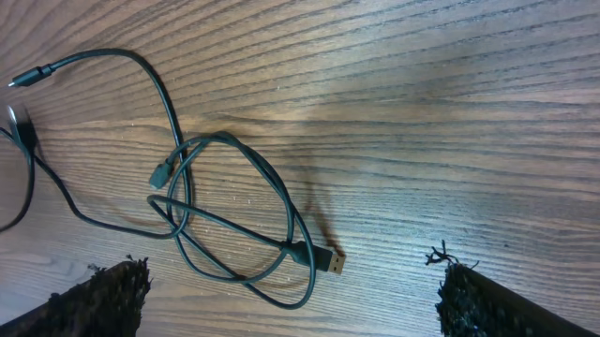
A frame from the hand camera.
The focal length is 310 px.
The lateral move that lines the hand up with the small plug at pixel (x=161, y=174) is 4.3 inches to the left.
For the fingertips to be even with the small plug at pixel (x=161, y=174), the arm must advance 5.8 inches.
